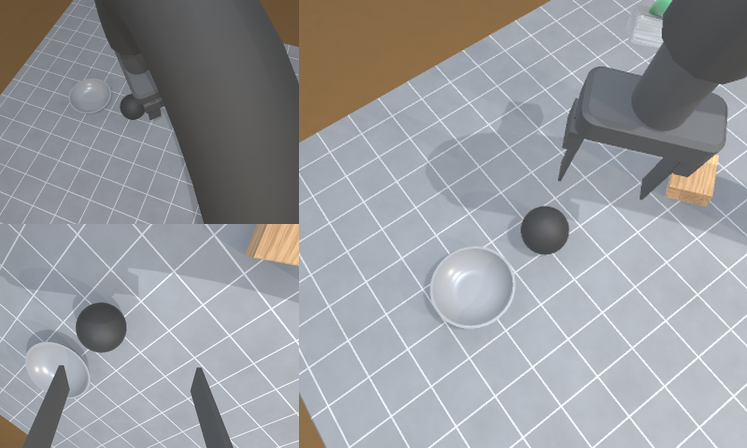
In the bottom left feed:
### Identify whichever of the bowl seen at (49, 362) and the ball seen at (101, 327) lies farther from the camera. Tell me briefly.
The bowl sits farther back.

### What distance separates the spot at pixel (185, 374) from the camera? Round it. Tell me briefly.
The spot at pixel (185, 374) sits about 0.28 meters away.

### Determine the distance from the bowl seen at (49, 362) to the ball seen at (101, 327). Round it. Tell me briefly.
They're about 0.15 meters apart.

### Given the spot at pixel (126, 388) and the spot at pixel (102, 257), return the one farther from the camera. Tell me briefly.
The farther one is the spot at pixel (126, 388).

